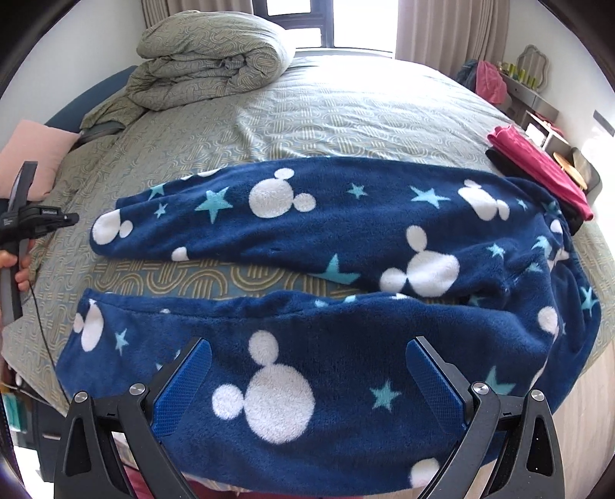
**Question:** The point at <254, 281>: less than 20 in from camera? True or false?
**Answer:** True.

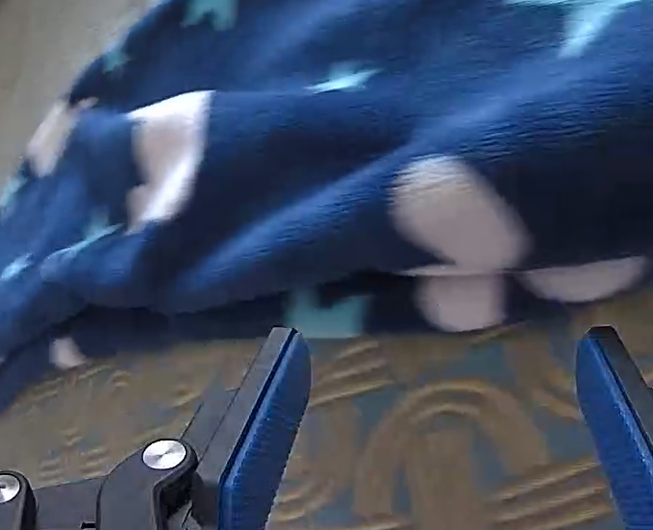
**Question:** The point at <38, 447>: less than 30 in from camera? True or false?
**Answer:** True.

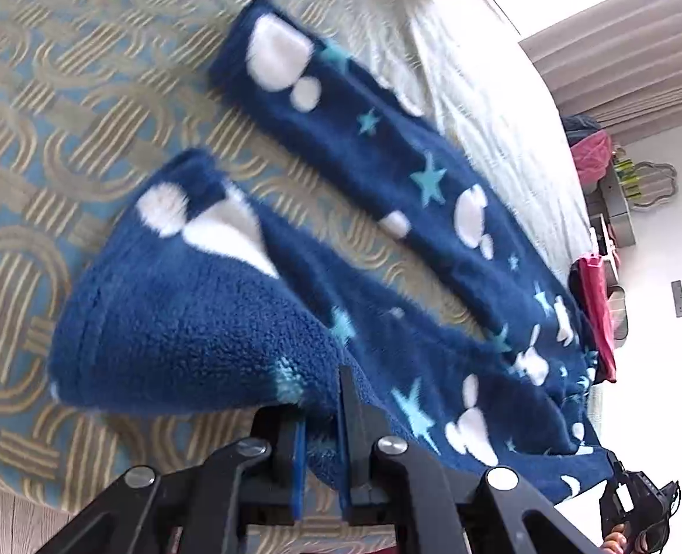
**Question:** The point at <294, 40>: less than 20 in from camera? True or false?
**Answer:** True.

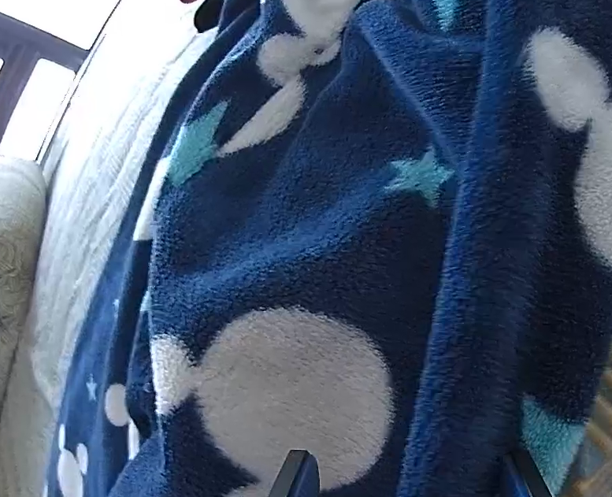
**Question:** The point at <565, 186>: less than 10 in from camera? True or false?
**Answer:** True.

